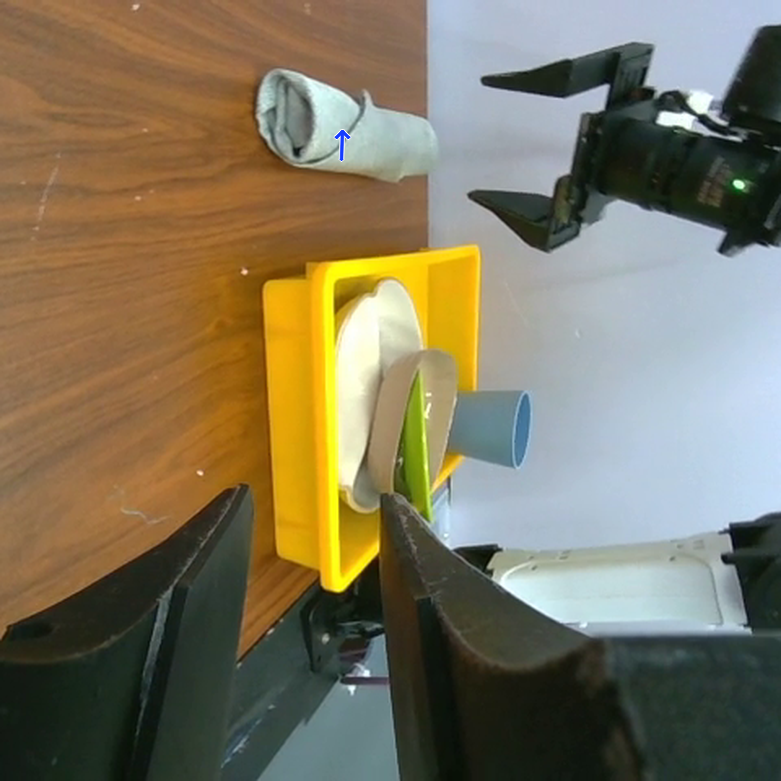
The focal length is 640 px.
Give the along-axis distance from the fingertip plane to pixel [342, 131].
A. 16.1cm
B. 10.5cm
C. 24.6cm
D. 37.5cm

D

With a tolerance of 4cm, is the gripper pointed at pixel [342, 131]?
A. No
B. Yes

A

